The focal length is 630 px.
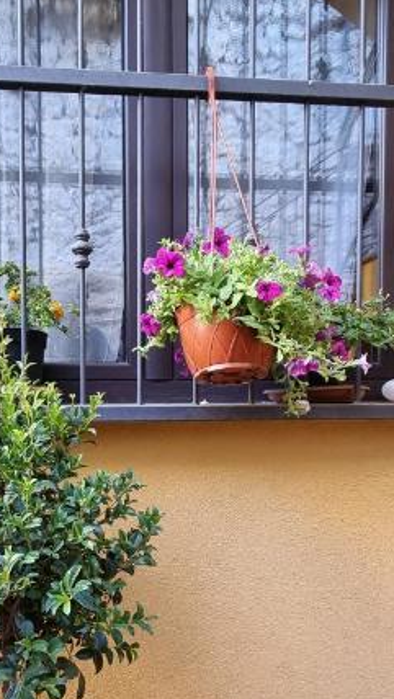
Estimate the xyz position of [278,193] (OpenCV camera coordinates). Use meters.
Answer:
(0.22, -0.42, 1.84)

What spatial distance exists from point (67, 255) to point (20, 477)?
89 centimetres

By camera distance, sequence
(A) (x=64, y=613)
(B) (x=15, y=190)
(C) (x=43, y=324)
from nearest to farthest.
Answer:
(A) (x=64, y=613)
(C) (x=43, y=324)
(B) (x=15, y=190)

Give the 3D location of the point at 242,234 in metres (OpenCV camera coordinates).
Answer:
(0.12, -0.30, 1.81)

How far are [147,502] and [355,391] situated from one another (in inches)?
21.5

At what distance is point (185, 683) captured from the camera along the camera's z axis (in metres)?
1.38

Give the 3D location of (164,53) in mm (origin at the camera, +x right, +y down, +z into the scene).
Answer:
(-89, -734, 1714)

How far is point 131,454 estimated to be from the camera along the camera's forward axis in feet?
4.58

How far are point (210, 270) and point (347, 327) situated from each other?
0.43m

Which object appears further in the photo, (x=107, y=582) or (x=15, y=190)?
(x=15, y=190)

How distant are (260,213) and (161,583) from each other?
103 centimetres

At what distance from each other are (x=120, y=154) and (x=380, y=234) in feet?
2.37

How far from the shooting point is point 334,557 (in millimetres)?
1465

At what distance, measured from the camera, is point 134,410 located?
1.34 meters

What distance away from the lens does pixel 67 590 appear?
872 millimetres

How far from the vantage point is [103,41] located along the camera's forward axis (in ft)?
5.95

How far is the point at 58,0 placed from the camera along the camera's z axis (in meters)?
1.80

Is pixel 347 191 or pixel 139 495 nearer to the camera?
pixel 139 495

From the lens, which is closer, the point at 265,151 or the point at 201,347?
the point at 201,347

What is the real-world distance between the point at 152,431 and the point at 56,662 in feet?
1.92

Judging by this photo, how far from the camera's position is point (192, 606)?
4.56 ft

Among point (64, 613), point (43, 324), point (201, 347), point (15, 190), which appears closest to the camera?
point (64, 613)

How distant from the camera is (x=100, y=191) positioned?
175cm
